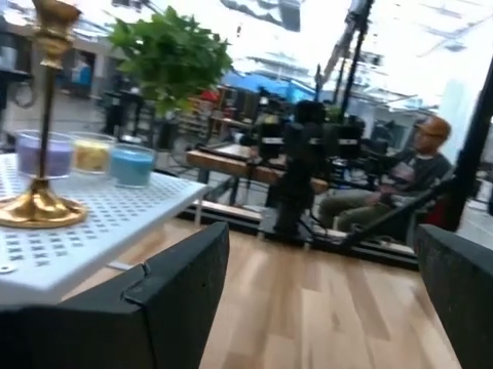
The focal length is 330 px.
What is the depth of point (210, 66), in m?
0.753
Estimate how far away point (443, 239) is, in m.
0.091
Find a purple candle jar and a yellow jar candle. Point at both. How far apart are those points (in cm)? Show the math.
Purple candle jar: pixel (29, 137), depth ≈ 36.4 cm
Yellow jar candle: pixel (92, 144), depth ≈ 41.3 cm
Gap in the image plane ≈ 4.1 cm
Depth gap = 41.3 - 36.4 = 4.9 cm
Total distance = √(gap in the image plane² + depth gap²) = √(4.1² + 4.9²) = 6.4 cm
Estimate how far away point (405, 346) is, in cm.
48.7
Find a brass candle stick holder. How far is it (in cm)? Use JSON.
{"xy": [38, 209], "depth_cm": 25.6}
